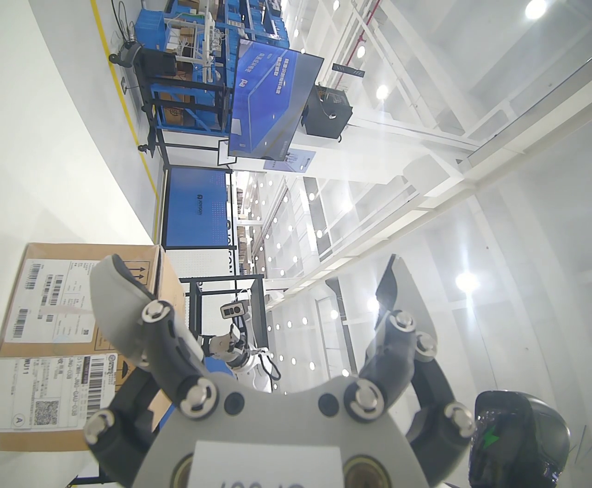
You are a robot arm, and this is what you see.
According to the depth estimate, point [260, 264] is five hundred ninety-four centimetres from the camera.
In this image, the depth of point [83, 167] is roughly thirty-eight centimetres.
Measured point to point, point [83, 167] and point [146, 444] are fifty centimetres apart.
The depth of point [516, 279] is three hundred fifty-nine centimetres.
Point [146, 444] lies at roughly seven centimetres from the camera.
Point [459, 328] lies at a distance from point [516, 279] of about one hundred twenty-eight centimetres.
